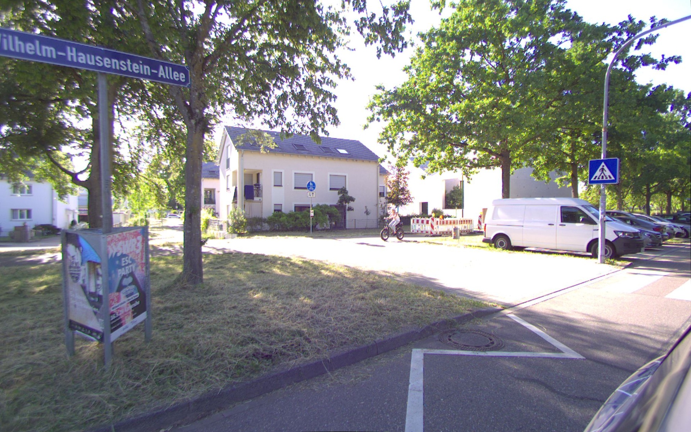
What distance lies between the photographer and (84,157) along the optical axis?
52.8ft

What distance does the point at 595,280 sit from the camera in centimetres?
819

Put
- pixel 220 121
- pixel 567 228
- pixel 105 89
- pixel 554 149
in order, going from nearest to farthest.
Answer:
1. pixel 105 89
2. pixel 220 121
3. pixel 567 228
4. pixel 554 149

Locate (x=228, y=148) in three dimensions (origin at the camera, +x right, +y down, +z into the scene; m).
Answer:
(-11.25, -6.11, 35.68)

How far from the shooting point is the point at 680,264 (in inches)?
417

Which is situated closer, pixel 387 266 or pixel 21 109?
pixel 387 266

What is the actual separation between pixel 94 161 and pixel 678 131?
5221 centimetres

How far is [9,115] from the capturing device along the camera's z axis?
14.4 meters

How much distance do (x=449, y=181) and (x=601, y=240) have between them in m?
47.2

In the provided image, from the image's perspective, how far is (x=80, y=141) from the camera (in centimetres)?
1679

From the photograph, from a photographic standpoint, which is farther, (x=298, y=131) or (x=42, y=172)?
(x=42, y=172)

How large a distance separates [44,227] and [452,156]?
4134 cm

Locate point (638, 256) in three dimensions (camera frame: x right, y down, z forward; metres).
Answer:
(10.21, 1.48, 12.26)

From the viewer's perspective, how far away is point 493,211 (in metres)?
14.9

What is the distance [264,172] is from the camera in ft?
105

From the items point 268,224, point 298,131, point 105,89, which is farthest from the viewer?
point 268,224

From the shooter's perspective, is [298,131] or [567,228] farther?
[567,228]

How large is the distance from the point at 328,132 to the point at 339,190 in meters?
25.8

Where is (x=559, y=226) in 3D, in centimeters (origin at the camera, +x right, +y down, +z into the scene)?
(787, 52, 1283)

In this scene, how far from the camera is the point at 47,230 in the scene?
39.9 metres

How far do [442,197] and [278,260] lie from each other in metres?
47.3

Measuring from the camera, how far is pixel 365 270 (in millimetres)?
8760

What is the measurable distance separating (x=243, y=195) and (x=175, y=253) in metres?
20.2
